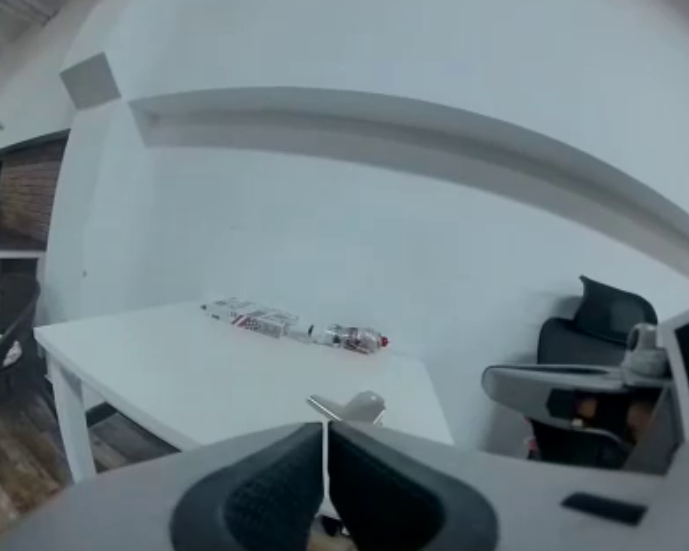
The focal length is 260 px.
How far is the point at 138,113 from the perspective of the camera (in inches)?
33.43

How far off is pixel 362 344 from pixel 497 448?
2.135ft

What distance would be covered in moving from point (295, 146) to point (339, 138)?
153 mm

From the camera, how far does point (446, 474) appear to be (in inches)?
2.46

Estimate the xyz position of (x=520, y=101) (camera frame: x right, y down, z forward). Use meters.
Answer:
(0.501, -0.489, 0.610)

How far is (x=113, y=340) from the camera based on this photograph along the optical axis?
0.415 metres

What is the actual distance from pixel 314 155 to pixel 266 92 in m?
0.259

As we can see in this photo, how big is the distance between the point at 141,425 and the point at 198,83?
1023 millimetres

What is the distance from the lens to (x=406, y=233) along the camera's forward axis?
2.671ft

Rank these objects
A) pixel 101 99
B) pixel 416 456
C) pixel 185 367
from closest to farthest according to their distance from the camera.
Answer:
pixel 416 456, pixel 185 367, pixel 101 99

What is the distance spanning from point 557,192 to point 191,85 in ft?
4.243

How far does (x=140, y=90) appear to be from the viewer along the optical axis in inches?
30.29

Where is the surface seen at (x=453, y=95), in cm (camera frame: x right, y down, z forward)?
(30.5, -49.1, 63.5)

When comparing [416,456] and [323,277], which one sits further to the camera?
[323,277]

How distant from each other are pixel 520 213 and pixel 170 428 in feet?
3.295

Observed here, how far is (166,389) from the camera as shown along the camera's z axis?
13.28 inches

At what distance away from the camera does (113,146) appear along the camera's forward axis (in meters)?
0.794

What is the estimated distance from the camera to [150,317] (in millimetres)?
592

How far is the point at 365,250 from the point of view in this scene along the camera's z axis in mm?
833

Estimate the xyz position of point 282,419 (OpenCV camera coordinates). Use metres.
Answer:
(-0.090, 0.218, 0.361)

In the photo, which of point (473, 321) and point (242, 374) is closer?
point (242, 374)

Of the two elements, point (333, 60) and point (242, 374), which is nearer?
point (242, 374)

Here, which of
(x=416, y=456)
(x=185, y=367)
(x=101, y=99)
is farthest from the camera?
(x=101, y=99)
